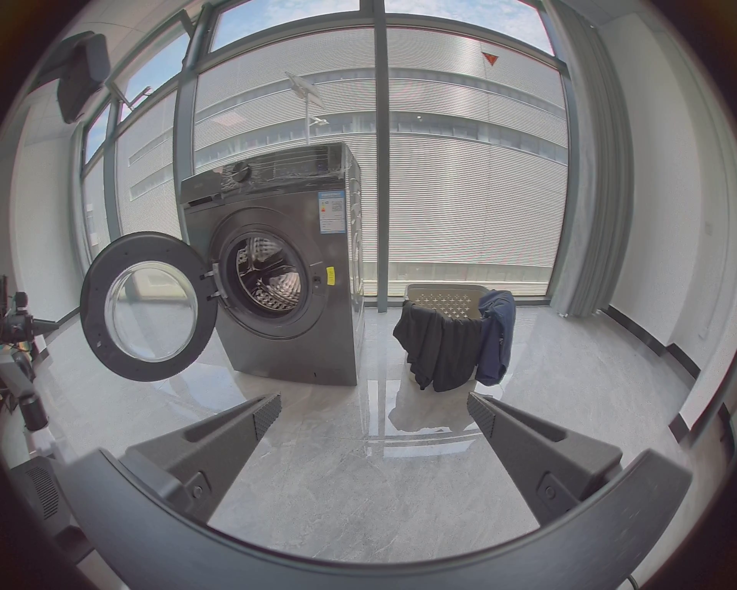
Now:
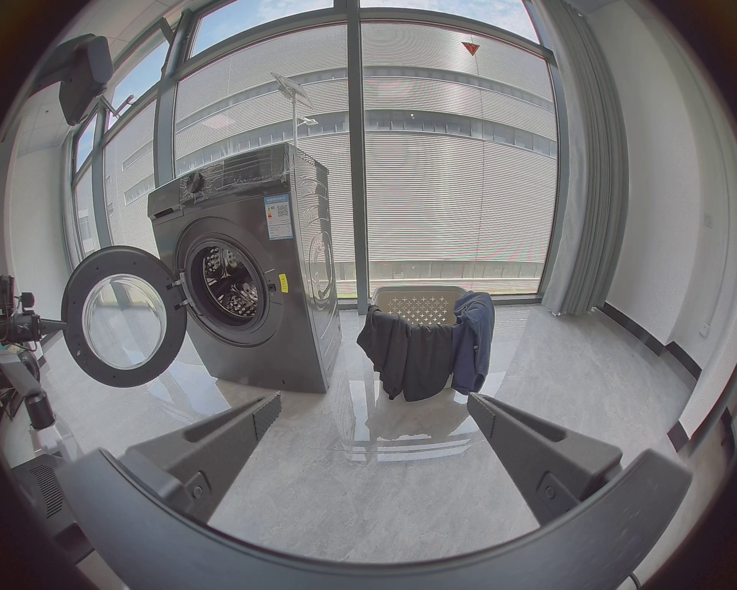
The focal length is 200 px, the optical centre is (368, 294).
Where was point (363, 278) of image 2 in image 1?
[383, 277]
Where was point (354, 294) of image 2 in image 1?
[373, 292]
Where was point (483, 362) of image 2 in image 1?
[506, 354]
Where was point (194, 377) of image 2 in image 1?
[216, 371]
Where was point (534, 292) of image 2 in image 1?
[543, 294]
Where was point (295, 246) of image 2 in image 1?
[346, 240]
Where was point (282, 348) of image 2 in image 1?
[320, 340]
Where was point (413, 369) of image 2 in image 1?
[445, 360]
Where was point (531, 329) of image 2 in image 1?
[541, 328]
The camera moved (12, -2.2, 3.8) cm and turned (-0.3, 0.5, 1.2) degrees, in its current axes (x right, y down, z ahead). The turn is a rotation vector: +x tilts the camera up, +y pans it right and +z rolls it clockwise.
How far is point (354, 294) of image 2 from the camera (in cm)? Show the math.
In image 1: (373, 292)
Lens distortion: small
Corrected for the turn = (373, 292) rotated by (0.3, -0.5, -1.2) degrees = (371, 291)
Shift in x = 371 - 354 = 17 px
Pixels from centre = 371 - 368 = 3 px
Depth = (focal length · move right - pixels from centre · move ahead) / shift = (200 · 12 - 3 · 3.8) / 17 = (2400 - 11.4) / 17 = 2388.6 / 17 = 140.5 cm
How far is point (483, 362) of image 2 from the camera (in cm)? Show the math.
In image 1: (506, 354)
Lens distortion: too large to triangulate
Estimated depth ≈ 58.2 cm
